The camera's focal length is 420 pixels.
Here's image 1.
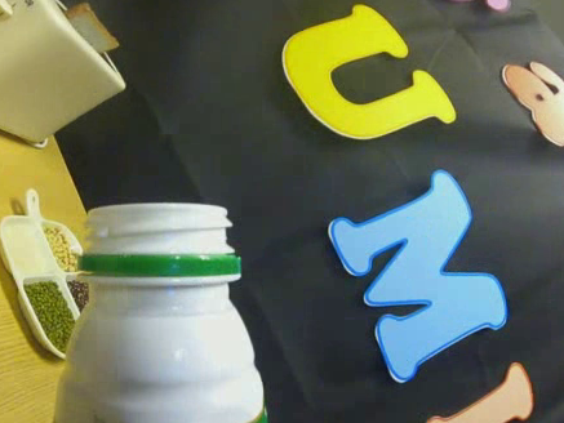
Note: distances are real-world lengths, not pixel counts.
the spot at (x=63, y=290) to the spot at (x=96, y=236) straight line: 0.311 metres
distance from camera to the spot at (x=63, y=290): 0.344 metres
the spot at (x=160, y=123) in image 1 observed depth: 0.686 metres
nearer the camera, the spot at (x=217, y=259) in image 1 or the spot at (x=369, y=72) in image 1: The spot at (x=217, y=259) in image 1
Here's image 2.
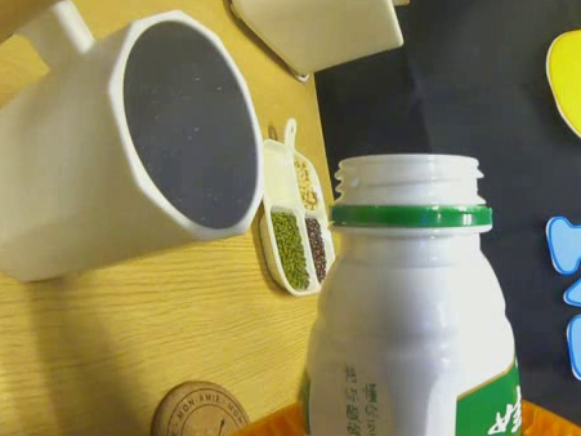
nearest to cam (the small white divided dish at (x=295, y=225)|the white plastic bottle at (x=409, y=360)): The white plastic bottle
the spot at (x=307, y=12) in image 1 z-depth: 0.720 metres
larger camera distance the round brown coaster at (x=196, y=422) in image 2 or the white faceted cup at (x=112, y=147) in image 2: The round brown coaster
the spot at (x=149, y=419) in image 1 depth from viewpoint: 0.070 metres
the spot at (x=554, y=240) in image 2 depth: 0.581 metres
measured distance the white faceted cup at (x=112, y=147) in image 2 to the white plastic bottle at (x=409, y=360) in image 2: 0.080 metres
